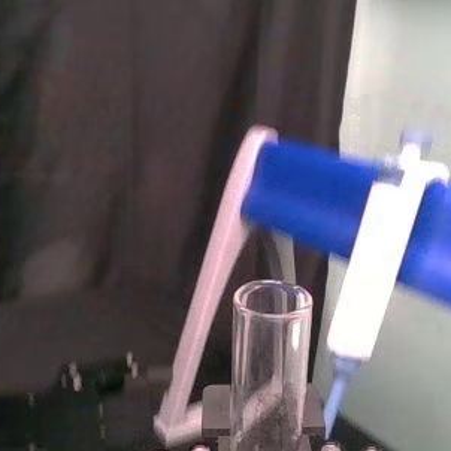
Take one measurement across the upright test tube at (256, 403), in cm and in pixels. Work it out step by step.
Actual size ~ 1.7 cm
Edge pixels: (230, 403), (303, 405)
Apparent size = sqrt((303 - 230)**2 + (405 - 403)**2) = 73 px
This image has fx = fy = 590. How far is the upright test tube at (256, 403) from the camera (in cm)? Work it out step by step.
Distance = focal length * actual size / apparent size = 590 * 1.7 / 73 = 13.7 cm
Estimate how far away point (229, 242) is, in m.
0.506
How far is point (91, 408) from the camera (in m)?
0.366
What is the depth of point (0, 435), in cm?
33.3
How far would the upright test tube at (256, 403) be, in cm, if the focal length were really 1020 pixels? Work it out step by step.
Distance = focal length * actual size / apparent size = 1020 * 1.7 / 73 = 23.8 cm
